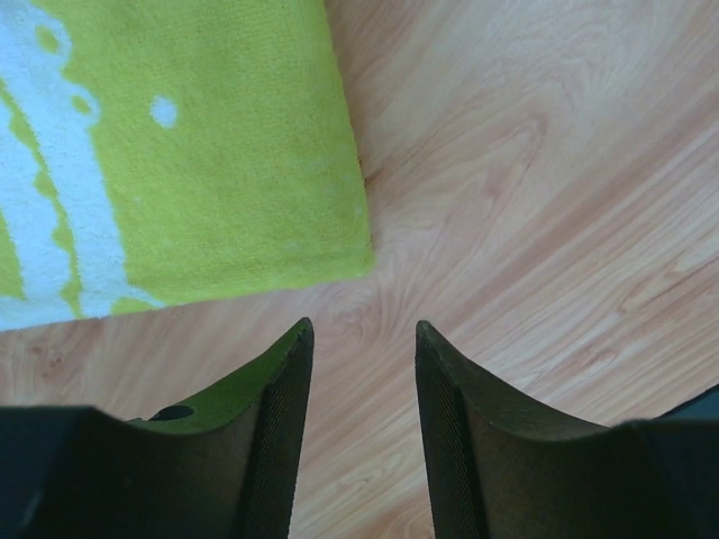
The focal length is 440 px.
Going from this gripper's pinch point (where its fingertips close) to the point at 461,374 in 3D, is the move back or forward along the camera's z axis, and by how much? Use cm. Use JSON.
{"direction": "back", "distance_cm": 5.1}

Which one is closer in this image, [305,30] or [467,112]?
[305,30]

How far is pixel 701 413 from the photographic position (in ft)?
0.735

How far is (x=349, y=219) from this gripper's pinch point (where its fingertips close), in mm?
43

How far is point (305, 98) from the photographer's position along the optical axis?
139 mm

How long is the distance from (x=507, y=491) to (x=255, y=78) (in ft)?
0.442

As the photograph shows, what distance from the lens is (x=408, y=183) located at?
16.9cm

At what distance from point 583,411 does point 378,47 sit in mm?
205

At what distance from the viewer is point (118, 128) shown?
0.150 m

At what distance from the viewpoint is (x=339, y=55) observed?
146 mm

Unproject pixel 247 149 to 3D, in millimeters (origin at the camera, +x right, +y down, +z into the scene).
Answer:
(-41, -43, 152)

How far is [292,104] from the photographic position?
5.54 inches

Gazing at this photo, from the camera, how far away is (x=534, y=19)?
13.7 centimetres

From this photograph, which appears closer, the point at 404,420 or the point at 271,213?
the point at 271,213

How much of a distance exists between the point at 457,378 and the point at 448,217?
3.70 inches

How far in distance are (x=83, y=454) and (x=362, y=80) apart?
0.468 ft

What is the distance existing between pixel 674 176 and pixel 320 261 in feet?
0.448

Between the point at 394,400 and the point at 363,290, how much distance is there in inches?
2.87

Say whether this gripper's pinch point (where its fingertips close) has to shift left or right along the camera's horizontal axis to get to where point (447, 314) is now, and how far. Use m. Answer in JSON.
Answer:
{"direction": "right", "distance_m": 0.038}

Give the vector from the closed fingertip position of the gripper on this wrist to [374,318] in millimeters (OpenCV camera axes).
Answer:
(5, 1, 56)

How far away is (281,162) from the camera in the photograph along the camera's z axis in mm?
152

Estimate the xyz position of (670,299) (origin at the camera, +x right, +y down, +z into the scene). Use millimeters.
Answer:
(133, 12, 190)

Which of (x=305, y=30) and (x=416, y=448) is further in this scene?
(x=416, y=448)

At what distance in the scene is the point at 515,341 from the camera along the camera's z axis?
8.20 inches

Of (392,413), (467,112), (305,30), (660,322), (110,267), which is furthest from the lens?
(392,413)

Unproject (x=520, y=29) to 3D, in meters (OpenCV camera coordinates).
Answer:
(0.049, -0.078, 0.139)

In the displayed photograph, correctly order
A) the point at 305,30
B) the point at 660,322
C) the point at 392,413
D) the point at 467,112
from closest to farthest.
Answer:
the point at 305,30
the point at 467,112
the point at 660,322
the point at 392,413
